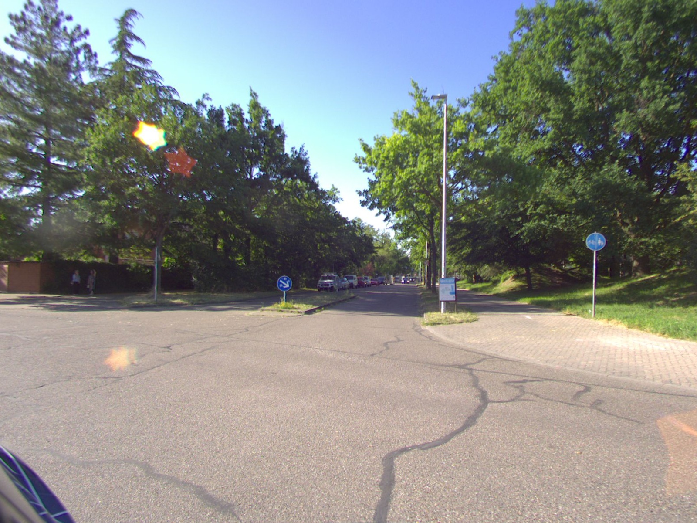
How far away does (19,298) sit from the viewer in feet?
86.4

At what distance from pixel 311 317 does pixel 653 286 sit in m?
18.0

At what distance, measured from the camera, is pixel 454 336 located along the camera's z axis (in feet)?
38.7

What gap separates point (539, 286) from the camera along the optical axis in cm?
3616

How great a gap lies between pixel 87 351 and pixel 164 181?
18256 millimetres

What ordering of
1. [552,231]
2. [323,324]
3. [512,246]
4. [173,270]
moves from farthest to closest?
[173,270] → [512,246] → [552,231] → [323,324]

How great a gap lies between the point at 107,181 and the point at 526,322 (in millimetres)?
21120

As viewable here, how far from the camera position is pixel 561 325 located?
43.8ft

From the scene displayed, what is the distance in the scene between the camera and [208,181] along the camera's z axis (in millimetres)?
24580

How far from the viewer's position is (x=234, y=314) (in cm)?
1702

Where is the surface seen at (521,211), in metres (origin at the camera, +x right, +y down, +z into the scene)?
(11.22, -3.14, 27.71)

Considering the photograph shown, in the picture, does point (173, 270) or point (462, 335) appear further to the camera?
point (173, 270)

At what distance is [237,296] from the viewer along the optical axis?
31112mm

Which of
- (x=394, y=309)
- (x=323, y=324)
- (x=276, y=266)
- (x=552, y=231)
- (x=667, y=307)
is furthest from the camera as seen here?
(x=276, y=266)

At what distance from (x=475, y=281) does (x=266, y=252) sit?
38.9m

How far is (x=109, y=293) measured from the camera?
1257 inches

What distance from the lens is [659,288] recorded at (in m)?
21.1

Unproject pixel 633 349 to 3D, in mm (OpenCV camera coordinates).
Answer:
(6016, 1799, 8916)

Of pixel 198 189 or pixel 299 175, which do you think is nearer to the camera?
pixel 198 189

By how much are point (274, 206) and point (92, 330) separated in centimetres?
2610

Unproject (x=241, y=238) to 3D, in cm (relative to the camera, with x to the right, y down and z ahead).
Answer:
(-723, -155, 3000)

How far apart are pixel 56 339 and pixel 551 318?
14.9 metres

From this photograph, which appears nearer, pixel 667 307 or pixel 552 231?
pixel 667 307
